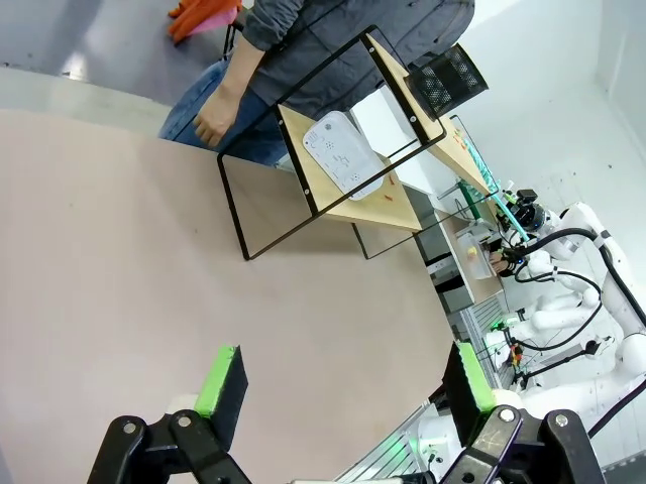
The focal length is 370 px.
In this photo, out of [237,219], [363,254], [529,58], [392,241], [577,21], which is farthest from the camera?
[529,58]

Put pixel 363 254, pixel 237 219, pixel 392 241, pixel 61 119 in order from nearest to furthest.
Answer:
pixel 61 119, pixel 237 219, pixel 363 254, pixel 392 241

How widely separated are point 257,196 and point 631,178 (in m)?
3.536

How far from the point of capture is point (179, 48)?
6.606 feet

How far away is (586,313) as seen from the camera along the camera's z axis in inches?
65.97

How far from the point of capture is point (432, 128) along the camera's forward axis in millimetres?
433

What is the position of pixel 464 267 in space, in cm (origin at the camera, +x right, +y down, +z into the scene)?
(80.7, 11.6, 197.5)

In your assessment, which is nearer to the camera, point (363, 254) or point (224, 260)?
point (224, 260)

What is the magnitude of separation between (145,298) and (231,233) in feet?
0.667

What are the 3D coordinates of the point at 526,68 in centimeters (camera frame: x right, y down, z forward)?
(163.2, -144.0, 236.7)

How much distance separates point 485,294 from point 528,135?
2.008 m

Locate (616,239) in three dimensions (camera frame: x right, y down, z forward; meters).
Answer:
(2.711, -0.073, 2.607)

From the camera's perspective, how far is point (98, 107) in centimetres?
138.6

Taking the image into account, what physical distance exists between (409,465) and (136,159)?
981 mm

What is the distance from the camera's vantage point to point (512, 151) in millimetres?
3191

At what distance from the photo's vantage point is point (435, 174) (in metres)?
2.139

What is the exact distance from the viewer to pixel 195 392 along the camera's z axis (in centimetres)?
40.9

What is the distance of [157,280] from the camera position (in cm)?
43.8

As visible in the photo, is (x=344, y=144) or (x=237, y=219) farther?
(x=237, y=219)

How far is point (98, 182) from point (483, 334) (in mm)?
2122

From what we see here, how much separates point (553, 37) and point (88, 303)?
3.068m

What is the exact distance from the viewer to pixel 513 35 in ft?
6.511

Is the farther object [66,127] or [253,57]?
[253,57]
